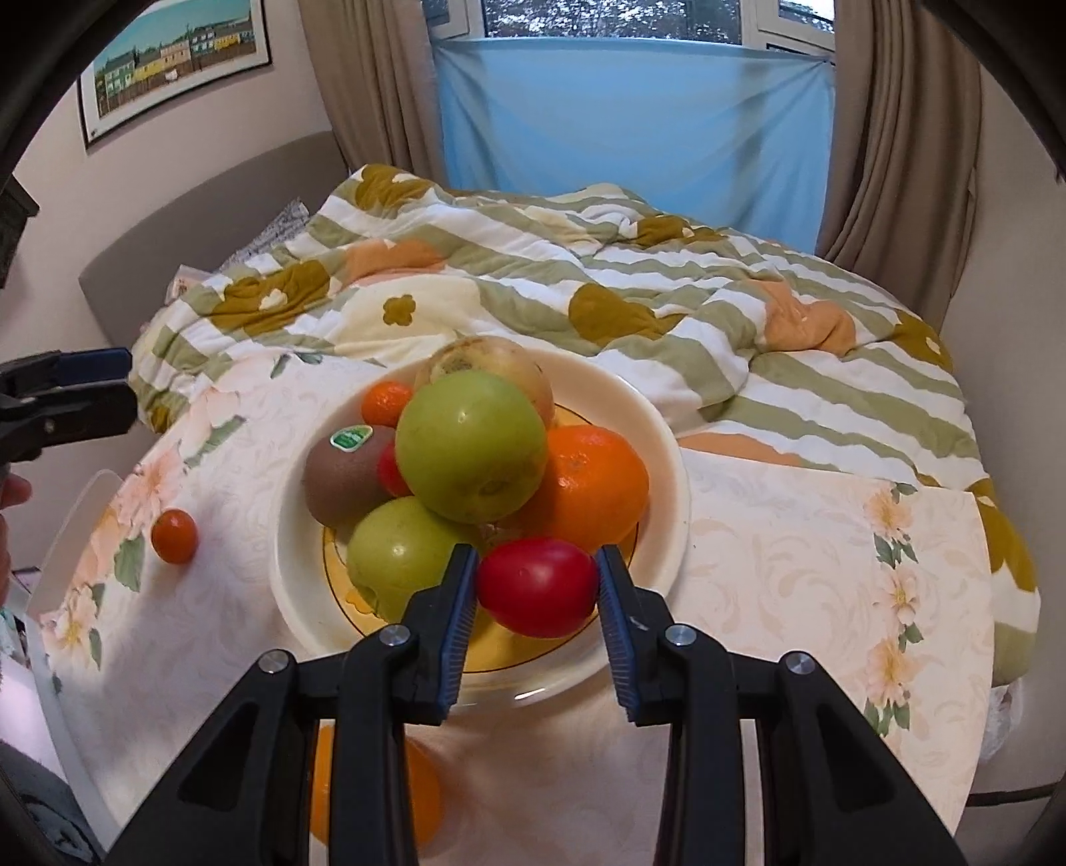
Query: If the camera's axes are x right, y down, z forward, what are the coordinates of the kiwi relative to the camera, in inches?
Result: -3.5, 0.7, 6.8
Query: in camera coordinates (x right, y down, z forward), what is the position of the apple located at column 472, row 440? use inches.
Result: -0.7, -0.2, 4.9
